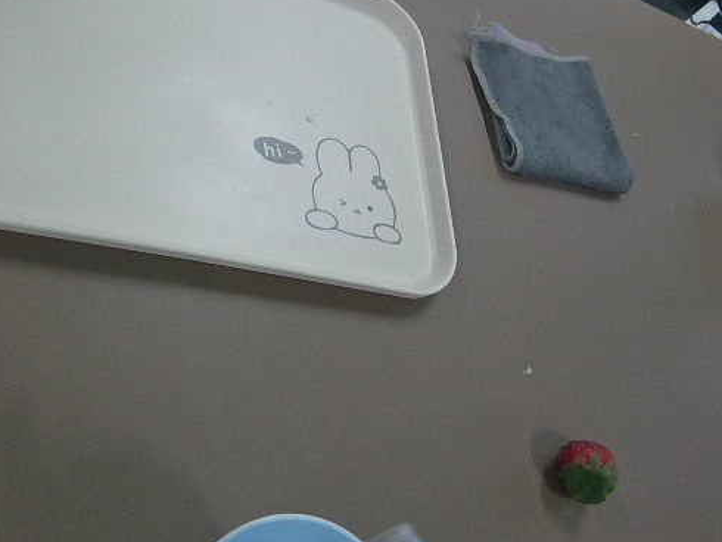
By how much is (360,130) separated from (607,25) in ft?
1.154

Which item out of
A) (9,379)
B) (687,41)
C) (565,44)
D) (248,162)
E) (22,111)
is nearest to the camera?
(9,379)

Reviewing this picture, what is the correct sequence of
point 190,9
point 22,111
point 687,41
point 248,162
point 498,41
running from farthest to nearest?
point 687,41 → point 498,41 → point 190,9 → point 248,162 → point 22,111

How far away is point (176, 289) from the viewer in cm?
30.6

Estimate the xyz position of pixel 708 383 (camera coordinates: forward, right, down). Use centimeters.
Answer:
(47.8, 24.0, 7.8)

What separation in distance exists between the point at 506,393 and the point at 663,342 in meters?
0.158

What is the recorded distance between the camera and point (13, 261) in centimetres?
27.5

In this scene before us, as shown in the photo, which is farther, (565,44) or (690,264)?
(565,44)

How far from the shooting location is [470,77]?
0.492 meters

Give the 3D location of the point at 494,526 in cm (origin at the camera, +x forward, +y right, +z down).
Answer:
(33.8, 6.6, 12.6)

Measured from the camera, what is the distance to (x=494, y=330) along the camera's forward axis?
396 mm

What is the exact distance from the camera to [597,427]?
0.405 m

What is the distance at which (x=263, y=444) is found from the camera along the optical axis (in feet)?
0.971

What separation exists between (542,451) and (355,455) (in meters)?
0.118

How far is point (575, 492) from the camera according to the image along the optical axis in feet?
1.170

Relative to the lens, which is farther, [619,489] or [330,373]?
[619,489]

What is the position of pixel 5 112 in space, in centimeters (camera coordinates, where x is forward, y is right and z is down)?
(29.9, -15.7, -7.0)

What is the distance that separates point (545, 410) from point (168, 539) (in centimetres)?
22.1

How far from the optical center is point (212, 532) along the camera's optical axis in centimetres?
27.0

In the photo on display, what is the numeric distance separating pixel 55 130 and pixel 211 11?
0.420 feet

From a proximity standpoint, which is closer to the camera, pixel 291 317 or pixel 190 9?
pixel 291 317

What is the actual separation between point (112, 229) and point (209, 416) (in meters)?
0.093

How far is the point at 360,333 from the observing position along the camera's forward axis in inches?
13.67
